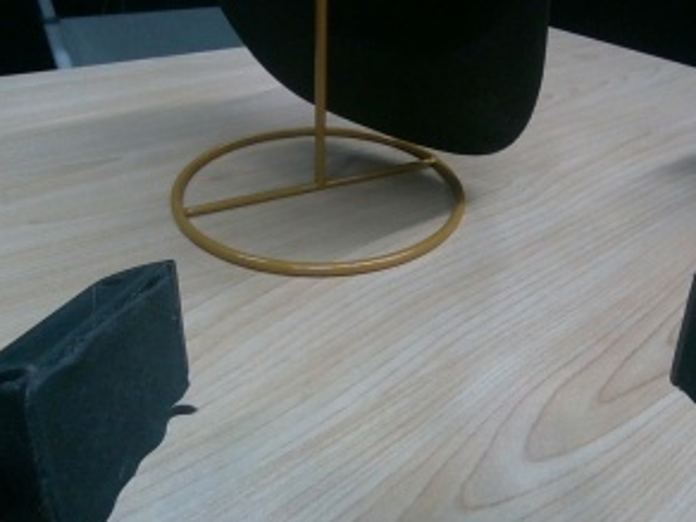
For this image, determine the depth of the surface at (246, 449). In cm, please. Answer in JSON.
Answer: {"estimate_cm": 16.3}
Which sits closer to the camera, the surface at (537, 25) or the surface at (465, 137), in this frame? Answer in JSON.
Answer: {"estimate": "surface at (537, 25)"}
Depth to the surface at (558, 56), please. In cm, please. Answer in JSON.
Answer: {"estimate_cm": 55.1}
